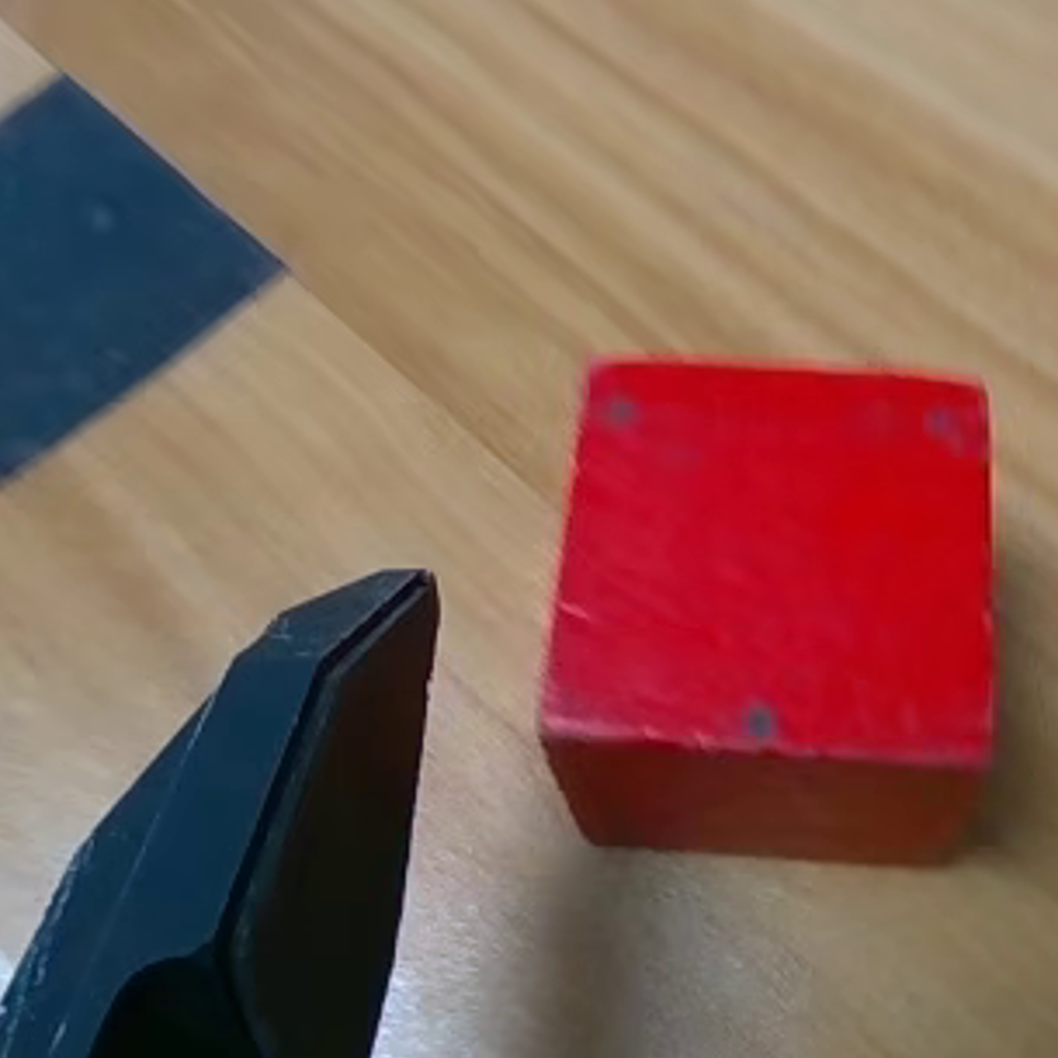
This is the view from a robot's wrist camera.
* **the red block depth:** 118 mm
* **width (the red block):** 38 mm
